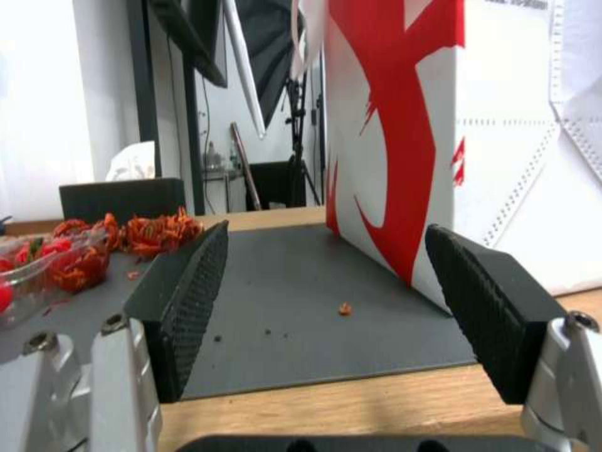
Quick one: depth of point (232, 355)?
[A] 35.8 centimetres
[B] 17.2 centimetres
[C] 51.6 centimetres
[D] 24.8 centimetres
[B]
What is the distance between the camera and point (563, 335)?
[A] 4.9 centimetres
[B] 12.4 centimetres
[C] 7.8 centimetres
[C]
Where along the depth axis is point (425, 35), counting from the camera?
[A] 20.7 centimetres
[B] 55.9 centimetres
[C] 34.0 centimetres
[A]
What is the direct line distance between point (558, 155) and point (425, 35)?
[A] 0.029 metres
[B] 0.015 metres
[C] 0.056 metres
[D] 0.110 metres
[D]
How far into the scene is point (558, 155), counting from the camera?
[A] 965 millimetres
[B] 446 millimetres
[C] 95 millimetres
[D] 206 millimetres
[D]
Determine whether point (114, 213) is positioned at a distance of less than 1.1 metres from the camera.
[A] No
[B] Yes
[B]
